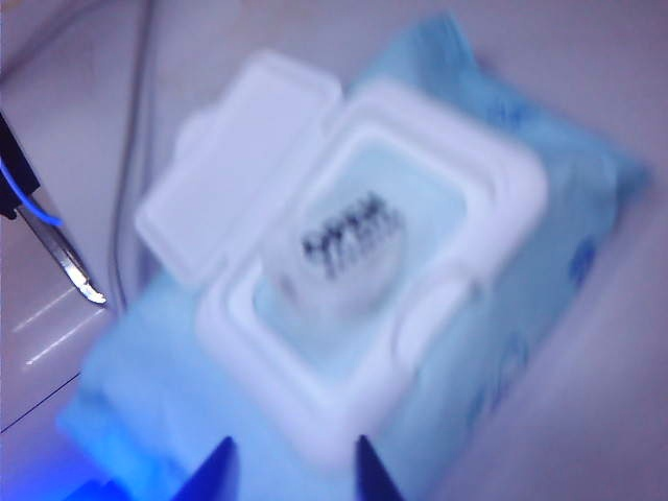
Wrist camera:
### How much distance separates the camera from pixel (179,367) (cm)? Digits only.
17.3

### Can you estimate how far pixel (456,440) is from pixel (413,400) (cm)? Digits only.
2.9

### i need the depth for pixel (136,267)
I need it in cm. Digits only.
23.3

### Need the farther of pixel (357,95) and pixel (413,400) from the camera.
pixel (357,95)

